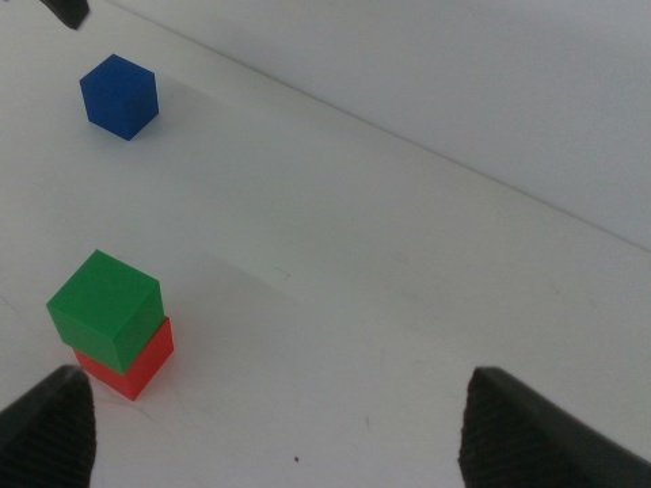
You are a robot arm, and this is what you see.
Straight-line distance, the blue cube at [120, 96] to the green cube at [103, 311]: 25.8 cm.
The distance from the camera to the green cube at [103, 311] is 38.4 cm.
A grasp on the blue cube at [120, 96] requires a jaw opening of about 7.8 cm.
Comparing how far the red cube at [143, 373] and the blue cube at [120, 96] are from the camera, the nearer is the red cube.
